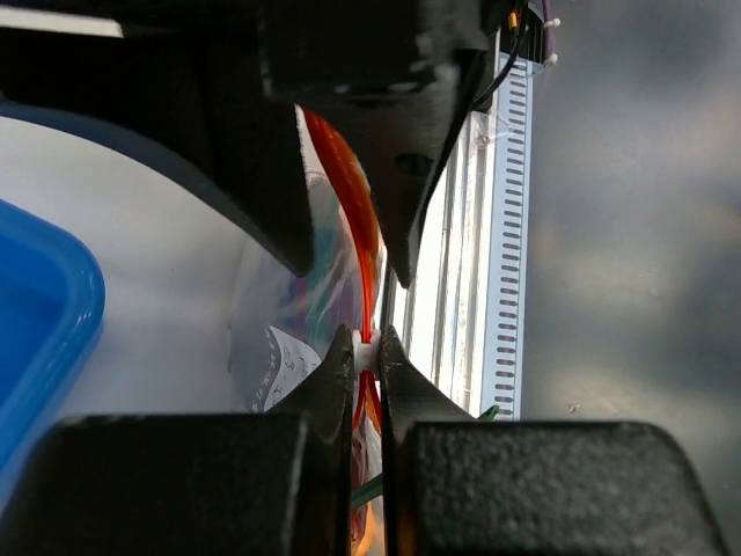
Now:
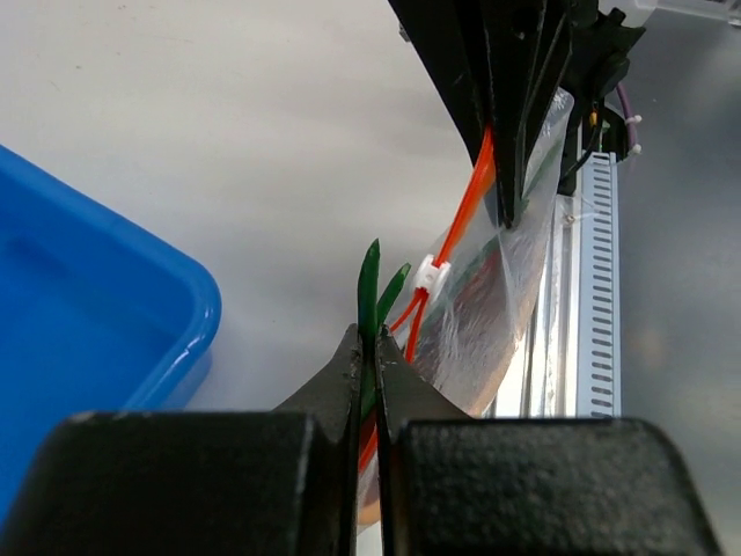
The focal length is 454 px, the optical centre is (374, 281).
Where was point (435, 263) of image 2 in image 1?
moved
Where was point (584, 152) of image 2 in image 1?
[502, 65]
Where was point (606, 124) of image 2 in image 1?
[528, 27]
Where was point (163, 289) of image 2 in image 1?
[27, 256]
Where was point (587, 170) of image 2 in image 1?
[504, 84]
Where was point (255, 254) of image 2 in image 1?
[140, 189]
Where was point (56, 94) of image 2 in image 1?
out of view
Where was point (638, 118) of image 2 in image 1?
[557, 22]
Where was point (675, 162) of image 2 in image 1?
[588, 75]
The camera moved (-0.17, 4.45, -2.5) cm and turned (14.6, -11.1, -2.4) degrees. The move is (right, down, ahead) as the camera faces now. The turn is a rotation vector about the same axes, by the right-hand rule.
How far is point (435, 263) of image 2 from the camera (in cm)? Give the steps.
In image 1: it moved, so can't triangulate
Depth ≈ 14.9 cm
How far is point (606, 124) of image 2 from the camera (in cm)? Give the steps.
In image 1: (528, 27)
Lens distortion: small
Corrected for the turn = (528, 27) rotated by (-14.6, 11.1, 2.4) degrees = (621, 156)
Disparity in y = 156 - 124 = 32 px
Pixels from centre = 156 - 281 = -125 px
Depth = (focal length · move down - pixels from centre · move ahead) / disparity = (454 · 4.45 - (-125) · (-2.5)) / 32 = (2020.3 - 312.5) / 32 = 1707.8 / 32 = 53.4 cm
